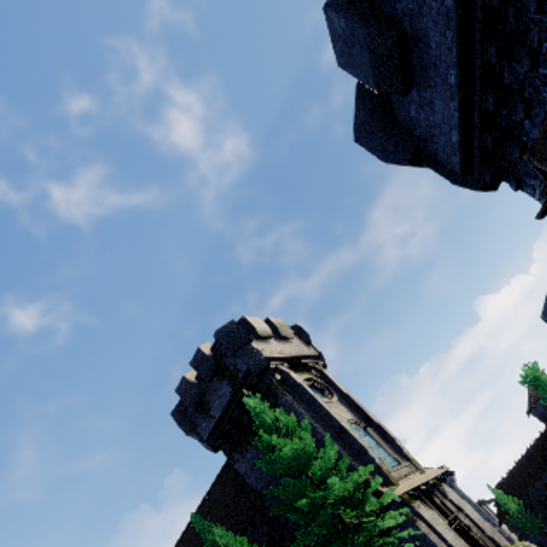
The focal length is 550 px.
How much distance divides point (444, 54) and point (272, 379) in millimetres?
24316

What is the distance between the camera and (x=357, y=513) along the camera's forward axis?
2213 centimetres

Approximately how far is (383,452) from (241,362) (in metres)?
9.74

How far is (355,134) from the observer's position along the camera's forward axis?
14.2 metres

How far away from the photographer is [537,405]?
5989cm

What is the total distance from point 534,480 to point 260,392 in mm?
44183

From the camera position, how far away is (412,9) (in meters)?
10.2

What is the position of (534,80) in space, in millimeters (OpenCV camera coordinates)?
(4468, -3243, 9429)

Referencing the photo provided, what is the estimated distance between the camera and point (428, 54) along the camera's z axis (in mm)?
10648

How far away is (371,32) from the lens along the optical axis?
10.9m

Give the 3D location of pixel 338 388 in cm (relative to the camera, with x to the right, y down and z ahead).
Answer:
(415, 732, 3407)

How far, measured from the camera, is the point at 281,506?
23.1 meters

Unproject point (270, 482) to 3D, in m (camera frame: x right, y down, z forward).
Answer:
(-0.12, 12.13, 31.12)

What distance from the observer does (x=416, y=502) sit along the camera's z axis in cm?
2637

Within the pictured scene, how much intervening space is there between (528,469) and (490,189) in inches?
2335

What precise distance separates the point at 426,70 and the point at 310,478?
17821 mm

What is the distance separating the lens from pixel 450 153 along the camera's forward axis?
12161 millimetres

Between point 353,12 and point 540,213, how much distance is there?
5.86 m
